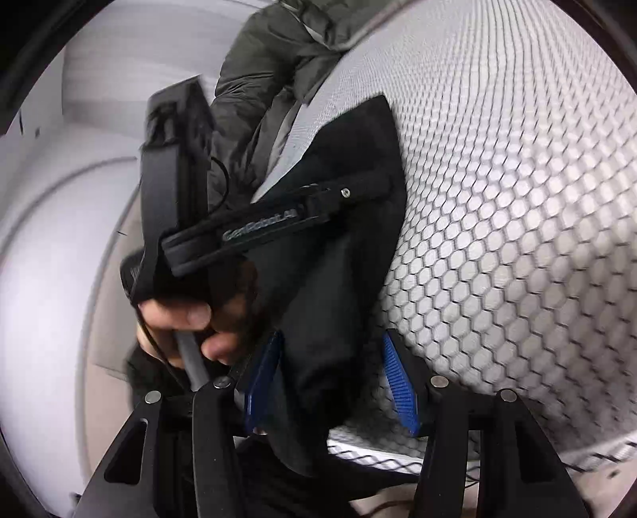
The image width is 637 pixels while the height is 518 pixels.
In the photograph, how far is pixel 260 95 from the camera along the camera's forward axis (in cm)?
56.4

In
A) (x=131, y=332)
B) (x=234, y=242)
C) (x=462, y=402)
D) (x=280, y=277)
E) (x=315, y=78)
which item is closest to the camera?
(x=462, y=402)

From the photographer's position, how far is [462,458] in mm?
39

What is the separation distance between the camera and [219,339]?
12.6 centimetres

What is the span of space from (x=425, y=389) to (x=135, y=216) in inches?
64.46

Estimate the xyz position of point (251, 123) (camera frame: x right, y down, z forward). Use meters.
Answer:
(-0.214, -0.430, 0.601)

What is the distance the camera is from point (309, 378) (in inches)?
4.34

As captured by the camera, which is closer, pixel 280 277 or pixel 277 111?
pixel 280 277

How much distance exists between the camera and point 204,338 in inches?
4.98

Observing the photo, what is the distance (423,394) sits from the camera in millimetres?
68

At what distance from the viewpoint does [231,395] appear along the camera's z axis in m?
0.07

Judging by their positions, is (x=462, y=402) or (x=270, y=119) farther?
(x=270, y=119)

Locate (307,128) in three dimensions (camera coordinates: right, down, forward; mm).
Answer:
(-35, -286, 434)

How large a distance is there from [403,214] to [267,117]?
2.119 ft

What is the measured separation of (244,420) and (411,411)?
0.172 ft

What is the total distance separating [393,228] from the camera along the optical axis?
0.463 ft

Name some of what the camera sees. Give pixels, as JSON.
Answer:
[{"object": "pale wall", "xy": [47, 259]}]

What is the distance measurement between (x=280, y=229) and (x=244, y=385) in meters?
0.07
